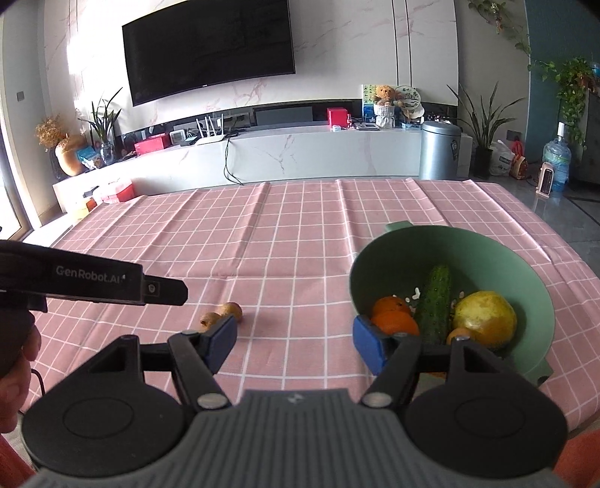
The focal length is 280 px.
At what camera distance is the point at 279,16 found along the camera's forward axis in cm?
129.9

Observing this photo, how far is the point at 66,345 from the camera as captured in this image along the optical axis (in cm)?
27.3

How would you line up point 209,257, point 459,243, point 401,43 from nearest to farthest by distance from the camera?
point 459,243, point 209,257, point 401,43

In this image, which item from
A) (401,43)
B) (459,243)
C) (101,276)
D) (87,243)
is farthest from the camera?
(401,43)

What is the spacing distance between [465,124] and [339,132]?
1.036m

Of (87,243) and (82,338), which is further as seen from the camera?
(87,243)

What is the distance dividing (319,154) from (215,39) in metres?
1.077

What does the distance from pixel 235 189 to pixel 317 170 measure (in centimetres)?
122.0

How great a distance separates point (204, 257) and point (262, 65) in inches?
64.31

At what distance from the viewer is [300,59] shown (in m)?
1.551

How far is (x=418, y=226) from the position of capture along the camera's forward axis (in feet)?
0.936

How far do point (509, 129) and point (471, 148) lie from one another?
589 millimetres

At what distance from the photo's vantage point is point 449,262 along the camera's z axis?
0.289m

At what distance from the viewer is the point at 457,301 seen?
0.292 m

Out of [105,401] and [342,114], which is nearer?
[105,401]

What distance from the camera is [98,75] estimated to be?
149.4 cm

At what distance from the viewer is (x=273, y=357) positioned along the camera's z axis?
26.5 cm

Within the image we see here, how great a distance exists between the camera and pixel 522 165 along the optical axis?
1620mm

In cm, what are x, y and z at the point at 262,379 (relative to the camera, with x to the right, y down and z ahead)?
(-3.1, 11.8, 24.4)

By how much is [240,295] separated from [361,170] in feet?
5.252

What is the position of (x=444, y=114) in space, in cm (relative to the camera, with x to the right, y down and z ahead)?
(110.8, -103.1, 169.4)

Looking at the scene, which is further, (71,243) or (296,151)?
(296,151)

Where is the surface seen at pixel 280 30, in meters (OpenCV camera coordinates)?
(-0.098, -1.400, 1.363)
